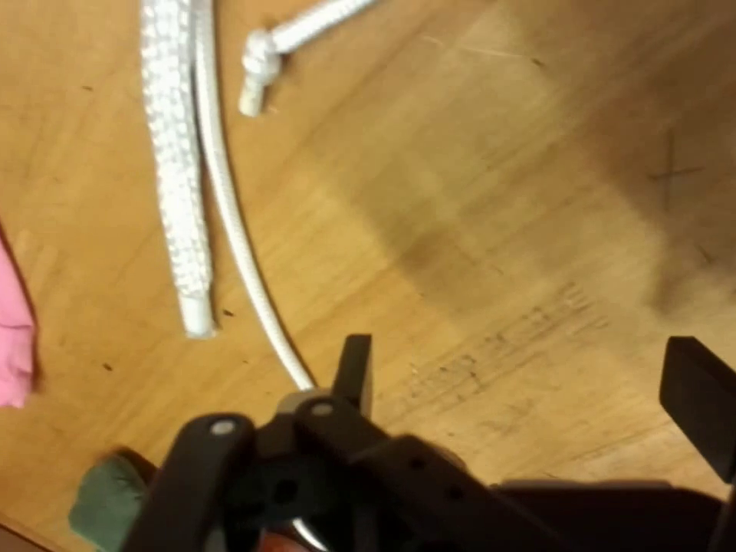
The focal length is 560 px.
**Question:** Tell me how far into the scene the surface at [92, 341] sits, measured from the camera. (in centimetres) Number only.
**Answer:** 28.5

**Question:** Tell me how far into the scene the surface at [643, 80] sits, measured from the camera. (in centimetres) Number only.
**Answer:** 13.9

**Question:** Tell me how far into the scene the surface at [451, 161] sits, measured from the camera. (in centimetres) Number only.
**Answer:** 16.9

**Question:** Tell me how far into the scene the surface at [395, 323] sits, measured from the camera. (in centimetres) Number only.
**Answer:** 21.6

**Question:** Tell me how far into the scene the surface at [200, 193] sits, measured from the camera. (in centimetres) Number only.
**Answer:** 20.2

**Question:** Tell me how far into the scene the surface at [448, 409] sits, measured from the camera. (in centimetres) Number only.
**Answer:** 23.5

